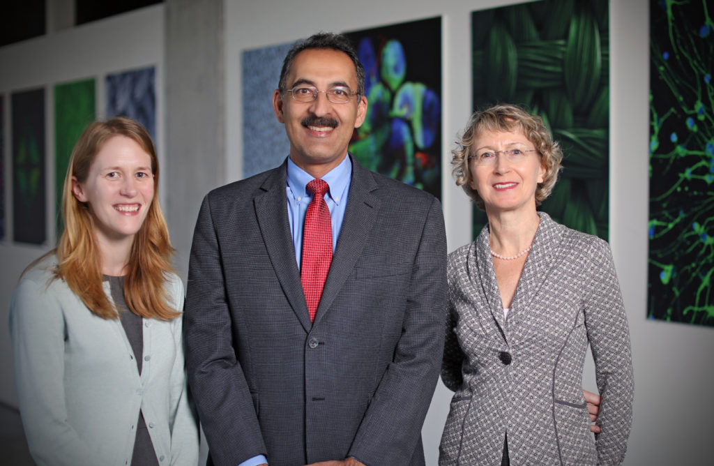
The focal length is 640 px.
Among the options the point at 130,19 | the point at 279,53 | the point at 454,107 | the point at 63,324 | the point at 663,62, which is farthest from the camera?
the point at 130,19

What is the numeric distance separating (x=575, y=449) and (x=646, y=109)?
1.63 m

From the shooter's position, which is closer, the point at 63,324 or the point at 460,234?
the point at 63,324

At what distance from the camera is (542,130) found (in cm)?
201

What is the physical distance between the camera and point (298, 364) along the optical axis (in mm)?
1799

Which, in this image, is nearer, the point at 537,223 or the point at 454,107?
the point at 537,223

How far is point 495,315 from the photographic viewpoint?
6.25 ft

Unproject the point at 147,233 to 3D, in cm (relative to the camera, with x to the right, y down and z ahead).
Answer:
(-65, 0, 199)

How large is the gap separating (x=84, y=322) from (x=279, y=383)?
1.85ft

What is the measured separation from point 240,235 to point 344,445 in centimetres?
67

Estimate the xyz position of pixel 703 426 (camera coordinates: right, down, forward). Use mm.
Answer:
(1465, 819, 2709)

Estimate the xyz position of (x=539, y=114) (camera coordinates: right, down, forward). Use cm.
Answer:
(89, -58, 314)

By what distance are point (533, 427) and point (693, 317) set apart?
4.18 ft

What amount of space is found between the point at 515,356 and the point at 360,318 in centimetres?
47

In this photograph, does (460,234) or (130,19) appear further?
(130,19)

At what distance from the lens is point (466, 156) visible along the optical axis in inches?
81.6

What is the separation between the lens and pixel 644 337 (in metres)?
2.88

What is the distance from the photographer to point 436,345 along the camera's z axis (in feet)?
6.16

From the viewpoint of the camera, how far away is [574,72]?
3.00 m

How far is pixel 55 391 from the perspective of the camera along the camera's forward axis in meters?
1.70

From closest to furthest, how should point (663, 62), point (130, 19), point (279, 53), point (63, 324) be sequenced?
point (63, 324)
point (663, 62)
point (279, 53)
point (130, 19)

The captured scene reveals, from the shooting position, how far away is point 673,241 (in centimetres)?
274

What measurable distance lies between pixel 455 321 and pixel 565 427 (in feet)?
1.50
